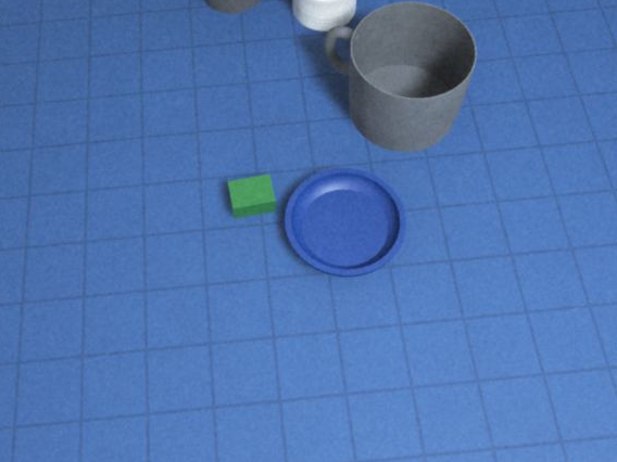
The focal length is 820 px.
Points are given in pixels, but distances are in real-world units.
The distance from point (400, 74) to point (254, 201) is 0.18 m.
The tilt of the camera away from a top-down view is 27 deg.
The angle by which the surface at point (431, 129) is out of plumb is 3 deg.
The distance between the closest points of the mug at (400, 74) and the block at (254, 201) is 0.09 m.
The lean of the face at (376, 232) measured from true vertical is 90 deg.
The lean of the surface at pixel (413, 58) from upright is 4 deg.
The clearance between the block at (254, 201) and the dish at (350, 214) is 0.01 m.
